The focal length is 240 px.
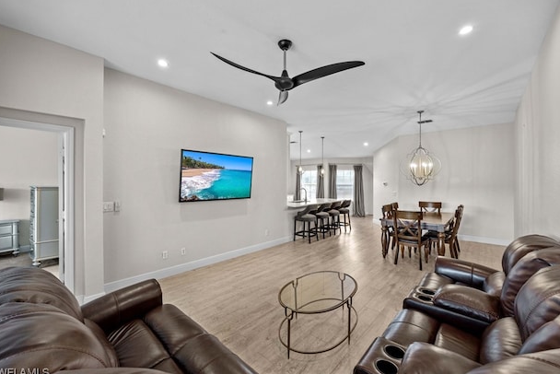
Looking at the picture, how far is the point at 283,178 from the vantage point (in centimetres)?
582

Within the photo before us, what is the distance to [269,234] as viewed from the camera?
18.0 ft

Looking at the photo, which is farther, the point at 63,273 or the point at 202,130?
the point at 202,130

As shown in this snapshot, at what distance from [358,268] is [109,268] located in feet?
12.3

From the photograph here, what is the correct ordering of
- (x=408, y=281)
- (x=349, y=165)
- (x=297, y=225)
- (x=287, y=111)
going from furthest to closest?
(x=349, y=165) > (x=297, y=225) > (x=287, y=111) > (x=408, y=281)

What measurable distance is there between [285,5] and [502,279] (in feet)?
9.65

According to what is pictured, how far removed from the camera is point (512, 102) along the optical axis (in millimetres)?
4342

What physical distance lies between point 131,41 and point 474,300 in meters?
3.89

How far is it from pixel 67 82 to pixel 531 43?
5037 millimetres

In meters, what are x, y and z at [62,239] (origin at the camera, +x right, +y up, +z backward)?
(-2.59, -0.62, -2.89)

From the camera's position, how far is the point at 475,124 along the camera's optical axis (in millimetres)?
5918

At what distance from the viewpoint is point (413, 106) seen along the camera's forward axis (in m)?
4.65

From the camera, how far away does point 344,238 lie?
6541 millimetres

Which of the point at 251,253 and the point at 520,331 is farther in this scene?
the point at 251,253

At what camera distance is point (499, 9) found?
211cm

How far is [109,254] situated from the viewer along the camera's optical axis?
10.6 ft

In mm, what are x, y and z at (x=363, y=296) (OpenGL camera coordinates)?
(1071, -1402, -3114)

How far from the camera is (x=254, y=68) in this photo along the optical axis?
3.17 meters

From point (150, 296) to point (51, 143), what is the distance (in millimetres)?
5160

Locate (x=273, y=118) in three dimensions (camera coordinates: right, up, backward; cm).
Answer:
(-16, 156, -554)

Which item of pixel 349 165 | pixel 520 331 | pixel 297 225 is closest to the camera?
pixel 520 331

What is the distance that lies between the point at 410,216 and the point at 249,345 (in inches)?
133

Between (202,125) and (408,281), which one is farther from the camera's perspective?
(202,125)
